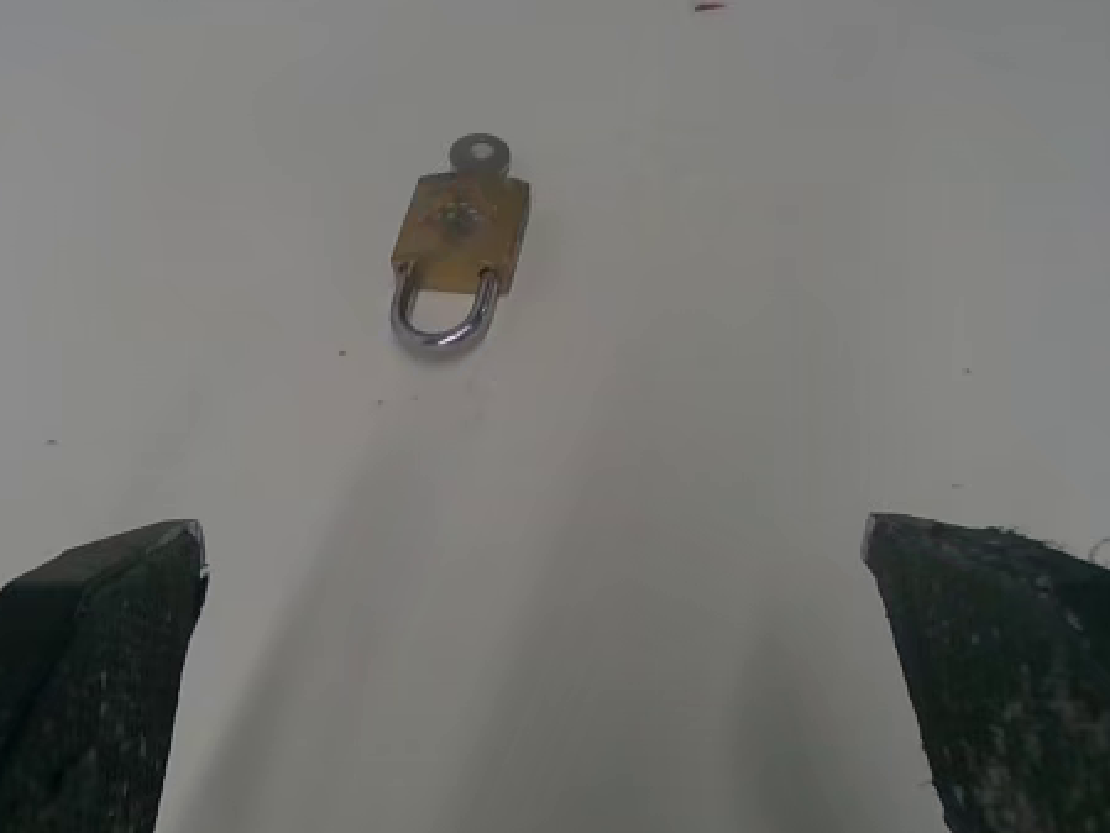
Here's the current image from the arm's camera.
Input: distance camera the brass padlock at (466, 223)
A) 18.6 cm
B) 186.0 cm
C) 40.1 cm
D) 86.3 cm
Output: A) 18.6 cm
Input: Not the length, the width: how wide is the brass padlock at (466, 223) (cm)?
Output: 2.3 cm
